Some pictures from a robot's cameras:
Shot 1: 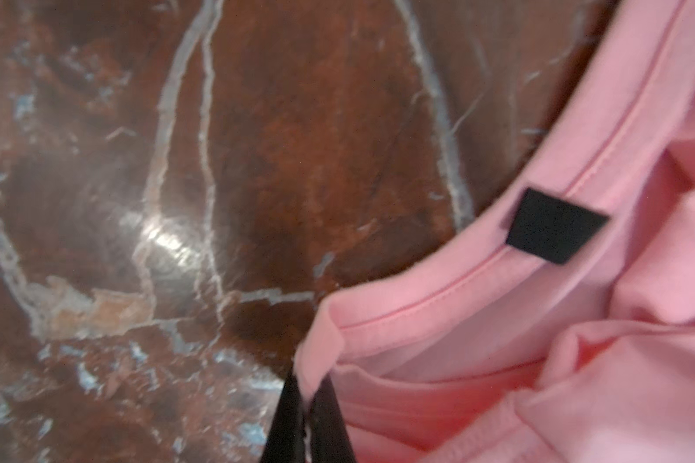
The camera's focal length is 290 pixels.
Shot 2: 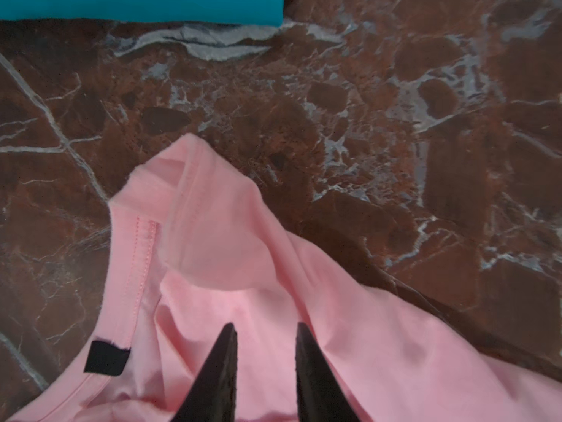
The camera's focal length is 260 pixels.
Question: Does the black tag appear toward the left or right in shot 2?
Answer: left

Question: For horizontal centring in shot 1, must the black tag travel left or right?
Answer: left

